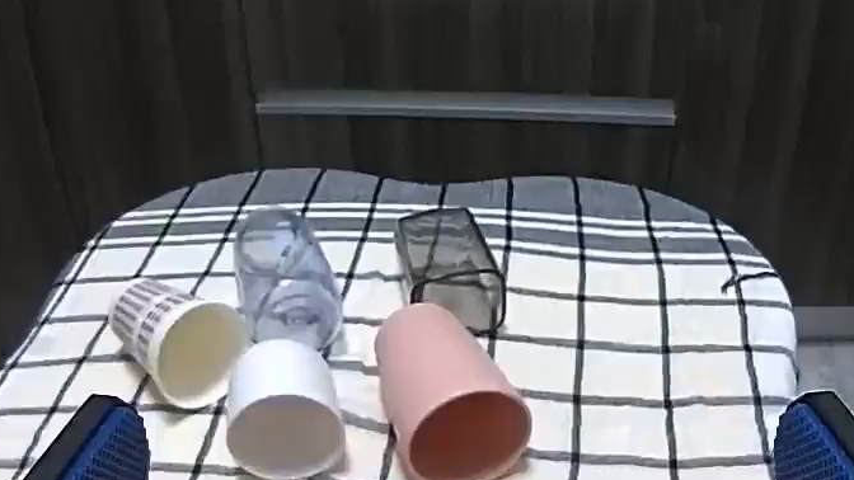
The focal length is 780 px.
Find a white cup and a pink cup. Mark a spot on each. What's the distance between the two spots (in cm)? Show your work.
White cup: pixel (183, 342), depth ≈ 46.3 cm
Pink cup: pixel (473, 440), depth ≈ 43.6 cm
Difference across the image ≈ 18.8 cm
Depth difference = 46.3 - 43.6 = 2.7 cm
Straight-line distance = sqrt(difference across the image^2 + depth difference^2) = sqrt(18.8^2 + 2.7^2) = 19.0 cm
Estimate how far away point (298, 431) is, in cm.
41.5
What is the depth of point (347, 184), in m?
0.741
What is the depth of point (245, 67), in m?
1.067
